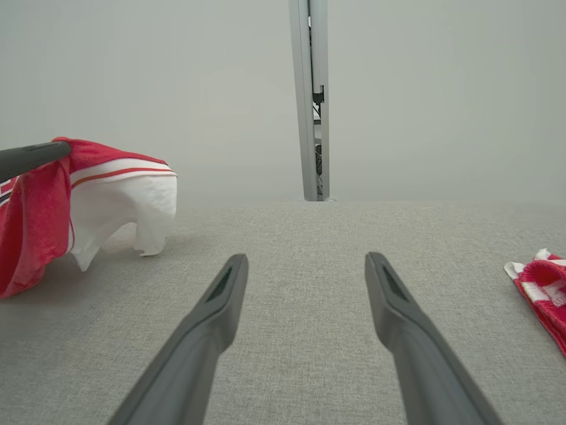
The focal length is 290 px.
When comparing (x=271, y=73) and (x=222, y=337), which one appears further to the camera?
(x=271, y=73)

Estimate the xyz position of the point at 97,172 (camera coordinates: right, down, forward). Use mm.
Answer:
(-158, -34, 258)

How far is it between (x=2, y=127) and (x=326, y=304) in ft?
3.177

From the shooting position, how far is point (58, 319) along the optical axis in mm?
257

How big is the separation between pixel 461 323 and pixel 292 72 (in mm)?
558

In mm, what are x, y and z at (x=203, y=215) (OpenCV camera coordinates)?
(-110, 4, 416)

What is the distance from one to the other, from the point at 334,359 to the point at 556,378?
14.3cm

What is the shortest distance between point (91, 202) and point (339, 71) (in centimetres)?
52.2

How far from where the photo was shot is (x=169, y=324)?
23.8cm

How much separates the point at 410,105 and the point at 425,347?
0.644 meters

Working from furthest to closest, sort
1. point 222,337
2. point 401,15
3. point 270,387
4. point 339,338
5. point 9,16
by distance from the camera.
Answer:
point 9,16 → point 401,15 → point 339,338 → point 270,387 → point 222,337

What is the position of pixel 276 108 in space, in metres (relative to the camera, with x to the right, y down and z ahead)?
(-0.013, -0.229, 0.647)

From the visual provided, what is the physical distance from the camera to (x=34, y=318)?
0.858 ft

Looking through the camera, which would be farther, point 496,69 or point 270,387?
point 496,69

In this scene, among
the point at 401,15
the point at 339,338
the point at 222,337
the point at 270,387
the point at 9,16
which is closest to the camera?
the point at 222,337

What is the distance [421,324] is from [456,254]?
263 millimetres

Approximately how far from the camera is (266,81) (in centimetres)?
62.5

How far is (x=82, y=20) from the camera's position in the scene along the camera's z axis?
0.619 m

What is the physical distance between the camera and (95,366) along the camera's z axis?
0.701 feet

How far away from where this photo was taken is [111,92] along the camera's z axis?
684 mm

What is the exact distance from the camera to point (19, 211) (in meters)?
0.242

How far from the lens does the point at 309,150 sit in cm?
68.7

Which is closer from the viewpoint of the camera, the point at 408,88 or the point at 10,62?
the point at 408,88
